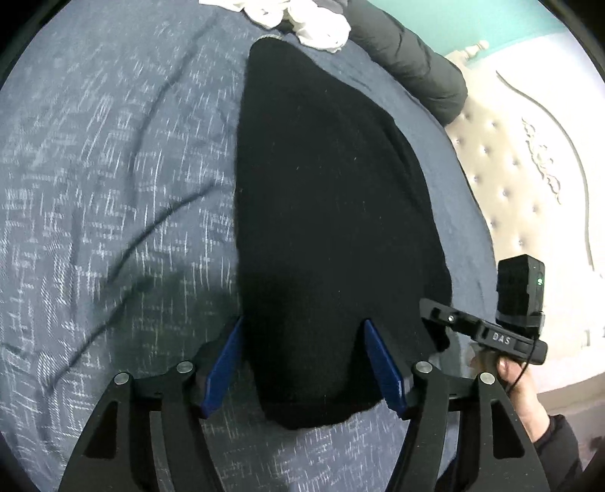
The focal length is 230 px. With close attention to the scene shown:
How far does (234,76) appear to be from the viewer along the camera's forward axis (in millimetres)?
145

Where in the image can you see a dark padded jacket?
(411, 64)

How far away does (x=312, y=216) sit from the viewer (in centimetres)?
12.9

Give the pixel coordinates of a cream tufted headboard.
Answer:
(507, 159)

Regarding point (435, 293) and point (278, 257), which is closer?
point (278, 257)

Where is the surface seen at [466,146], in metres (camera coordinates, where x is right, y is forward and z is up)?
(0.664, 0.690, 0.450)

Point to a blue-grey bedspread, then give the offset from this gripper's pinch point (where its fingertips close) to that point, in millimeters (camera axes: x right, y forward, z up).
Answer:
(113, 170), offset (-90, -53, 76)

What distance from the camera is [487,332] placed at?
13.5 centimetres

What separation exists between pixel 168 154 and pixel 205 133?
2.8cm

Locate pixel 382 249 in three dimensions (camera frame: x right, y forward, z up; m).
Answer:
(0.053, 0.150, 0.005)

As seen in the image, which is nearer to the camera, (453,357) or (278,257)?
(278,257)

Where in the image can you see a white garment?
[317, 27]

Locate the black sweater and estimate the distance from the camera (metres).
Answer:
[321,211], 0.133 metres

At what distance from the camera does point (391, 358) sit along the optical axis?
82 millimetres

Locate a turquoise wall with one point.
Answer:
[465, 22]

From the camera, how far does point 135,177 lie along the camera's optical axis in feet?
0.28

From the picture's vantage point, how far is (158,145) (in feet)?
0.32

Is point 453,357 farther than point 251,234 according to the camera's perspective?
Yes

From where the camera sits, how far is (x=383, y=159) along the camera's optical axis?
0.18 m

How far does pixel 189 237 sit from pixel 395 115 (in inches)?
19.67

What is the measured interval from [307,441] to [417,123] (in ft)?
2.41

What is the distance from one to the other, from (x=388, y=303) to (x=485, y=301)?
1.604 ft

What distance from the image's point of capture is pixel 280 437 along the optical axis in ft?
0.32
